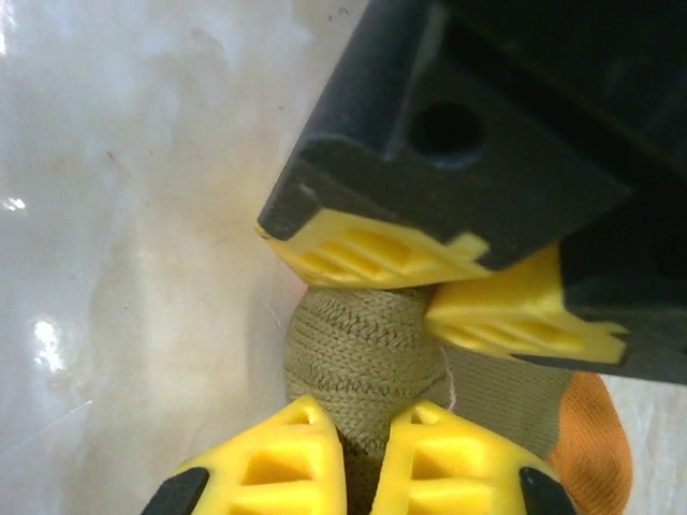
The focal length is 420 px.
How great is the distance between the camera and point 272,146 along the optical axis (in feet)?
0.347

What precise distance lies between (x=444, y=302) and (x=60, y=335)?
0.070 metres

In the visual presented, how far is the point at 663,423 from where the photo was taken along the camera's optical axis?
1.033 ft

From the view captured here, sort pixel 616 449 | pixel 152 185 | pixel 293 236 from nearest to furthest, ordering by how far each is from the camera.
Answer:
pixel 293 236, pixel 152 185, pixel 616 449

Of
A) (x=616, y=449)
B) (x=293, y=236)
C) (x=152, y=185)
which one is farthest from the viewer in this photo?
(x=616, y=449)

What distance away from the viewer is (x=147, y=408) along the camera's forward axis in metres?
0.086

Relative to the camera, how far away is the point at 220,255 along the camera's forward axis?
9.7cm

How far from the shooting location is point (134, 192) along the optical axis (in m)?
0.085

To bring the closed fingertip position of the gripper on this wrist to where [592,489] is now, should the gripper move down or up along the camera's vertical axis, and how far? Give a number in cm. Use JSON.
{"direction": "down", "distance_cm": 5.6}

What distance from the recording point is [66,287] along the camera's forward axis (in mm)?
78

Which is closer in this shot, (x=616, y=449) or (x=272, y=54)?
(x=272, y=54)

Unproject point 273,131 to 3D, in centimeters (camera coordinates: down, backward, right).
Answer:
(-3.3, -10.6, -1.8)

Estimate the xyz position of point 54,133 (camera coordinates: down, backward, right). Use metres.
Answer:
(-0.024, -0.077, -0.053)

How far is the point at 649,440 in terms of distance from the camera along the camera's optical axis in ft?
0.959

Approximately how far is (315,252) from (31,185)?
0.053 metres

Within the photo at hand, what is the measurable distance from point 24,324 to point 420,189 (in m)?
0.074

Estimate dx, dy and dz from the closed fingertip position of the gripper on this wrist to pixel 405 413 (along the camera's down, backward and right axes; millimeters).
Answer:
(-6, 11, 11)

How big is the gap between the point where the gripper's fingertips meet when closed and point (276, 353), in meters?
0.025

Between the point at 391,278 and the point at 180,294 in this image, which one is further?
the point at 180,294

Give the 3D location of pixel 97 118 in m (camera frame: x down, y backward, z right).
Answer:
(-0.028, -0.081, -0.048)

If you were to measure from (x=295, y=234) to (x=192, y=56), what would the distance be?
5.9cm

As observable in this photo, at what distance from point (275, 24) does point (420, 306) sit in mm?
81

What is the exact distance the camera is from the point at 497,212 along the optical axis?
3.8 centimetres

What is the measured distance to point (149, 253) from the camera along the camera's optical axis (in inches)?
3.42

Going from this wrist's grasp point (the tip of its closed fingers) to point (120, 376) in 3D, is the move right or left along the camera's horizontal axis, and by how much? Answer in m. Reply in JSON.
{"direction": "left", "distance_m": 0.045}

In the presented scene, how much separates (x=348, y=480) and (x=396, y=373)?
0.073 ft
